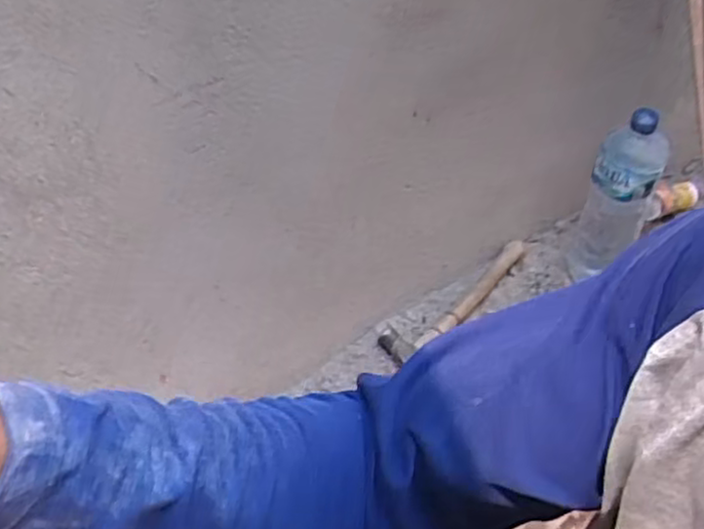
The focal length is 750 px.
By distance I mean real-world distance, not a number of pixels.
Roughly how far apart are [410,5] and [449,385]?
566 mm

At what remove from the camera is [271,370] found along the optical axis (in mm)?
1001

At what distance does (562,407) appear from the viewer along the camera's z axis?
293 millimetres

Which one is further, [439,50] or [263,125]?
[439,50]

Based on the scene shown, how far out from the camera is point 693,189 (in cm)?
120.9

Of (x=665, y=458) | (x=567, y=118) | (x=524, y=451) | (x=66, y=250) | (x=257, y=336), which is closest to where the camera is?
(x=665, y=458)

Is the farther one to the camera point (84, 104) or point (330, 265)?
point (330, 265)

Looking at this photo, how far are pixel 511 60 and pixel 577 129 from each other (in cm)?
23.3

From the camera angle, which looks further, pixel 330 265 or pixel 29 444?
pixel 330 265

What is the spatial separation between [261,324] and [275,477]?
646 mm

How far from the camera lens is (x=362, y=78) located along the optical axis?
0.798m

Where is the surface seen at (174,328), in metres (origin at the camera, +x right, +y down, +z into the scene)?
(-0.197, 0.071, 0.830)

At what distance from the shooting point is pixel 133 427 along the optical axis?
24.6 cm

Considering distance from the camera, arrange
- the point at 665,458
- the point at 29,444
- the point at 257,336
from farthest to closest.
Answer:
1. the point at 257,336
2. the point at 665,458
3. the point at 29,444

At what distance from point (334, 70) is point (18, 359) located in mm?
417

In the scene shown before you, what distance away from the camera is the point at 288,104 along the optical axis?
0.767 meters

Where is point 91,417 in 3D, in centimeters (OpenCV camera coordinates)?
(-7.9, 4.6, 22.8)

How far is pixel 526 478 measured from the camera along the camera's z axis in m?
0.296

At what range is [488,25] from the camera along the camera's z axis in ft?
2.795

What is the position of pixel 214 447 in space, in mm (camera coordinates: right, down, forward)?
(-50, 67, 275)

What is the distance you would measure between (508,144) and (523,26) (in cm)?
17.9

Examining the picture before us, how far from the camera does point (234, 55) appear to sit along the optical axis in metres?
0.687

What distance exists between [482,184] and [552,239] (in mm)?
248
